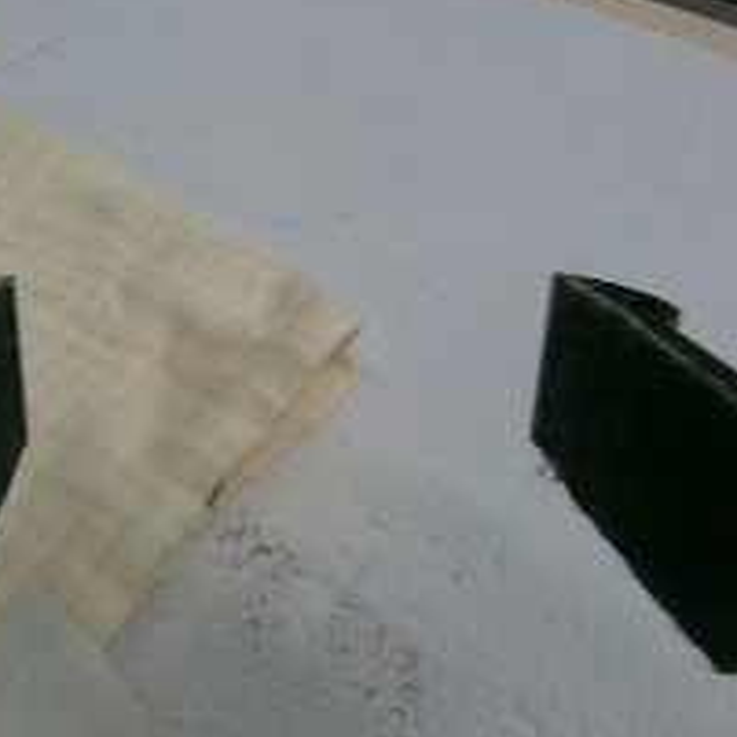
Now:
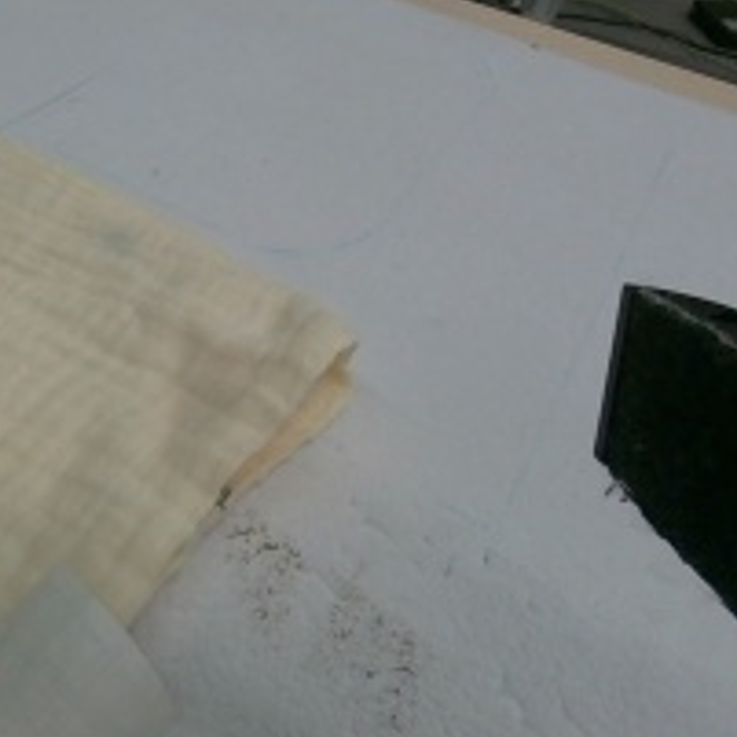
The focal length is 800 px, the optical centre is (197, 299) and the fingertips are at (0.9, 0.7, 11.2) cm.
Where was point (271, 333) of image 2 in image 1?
[267, 315]
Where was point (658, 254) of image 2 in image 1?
[681, 221]
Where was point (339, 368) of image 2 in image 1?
[340, 353]
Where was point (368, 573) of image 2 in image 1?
[370, 579]
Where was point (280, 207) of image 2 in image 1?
[278, 172]
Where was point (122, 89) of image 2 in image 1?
[109, 42]
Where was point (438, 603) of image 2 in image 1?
[446, 612]
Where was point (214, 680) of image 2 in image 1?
[201, 701]
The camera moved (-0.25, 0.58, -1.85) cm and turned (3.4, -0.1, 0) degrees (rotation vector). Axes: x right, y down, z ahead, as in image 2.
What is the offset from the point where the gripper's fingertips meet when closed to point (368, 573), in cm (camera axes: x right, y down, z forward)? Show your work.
In image 1: (370, 579)
Lens distortion: small
Without the rotation = (370, 579) rotated by (-3.4, 0.1, 0) degrees = (375, 634)
Disparity in y = 634 − 573 = 61 px
Pixels from centre = 634 − 299 = 335 px
Depth = (focal length × move down − pixels from centre × move ahead) / disparity = (800 × 0.58 − 335 × (-1.85)) / 61 = (464 − (-619.75)) / 61 = 1083.75 / 61 = 17.8 cm
Right of the camera = (x − centre x) × depth / focal length = (368 − 197) × 17.8 / 800 = 3.8 cm
Down from the camera = (y − centre y) × depth / focal length = (573 − 299) × 17.8 / 800 = 6.1 cm
From the fingertips = (right, down, depth) − fingertips = (3.8, 6.1, 17.8) − (0.9, 0.7, 11.2) = (2.9, 5.4, 6.6) cm
Is that point where the fingertips would close? no
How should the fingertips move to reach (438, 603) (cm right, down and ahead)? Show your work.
In image 1: (446, 612)
Lens distortion: small
Without the rotation = (446, 612) rotated by (-3.4, 0.1, 0) degrees = (454, 668)
Disparity in y = 668 − 603 = 65 px
Pixels from centre = 668 − 299 = 369 px
Depth = (focal length × move down − pixels from centre × move ahead) / disparity = (800 × 0.58 − 369 × (-1.85)) / 65 = (464 − (-682.65)) / 65 = 1146.65 / 65 = 17.6 cm
Right of the camera = (x − centre x) × depth / focal length = (438 − 197) × 17.6 / 800 = 5.3 cm
Down from the camera = (y − centre y) × depth / focal length = (603 − 299) × 17.6 / 800 = 6.7 cm
From the fingertips = (right, down, depth) − fingertips = (5.3, 6.7, 17.6) − (0.9, 0.7, 11.2) = (4.4, 6.0, 6.4) cm
Is that point where the fingertips would close? no
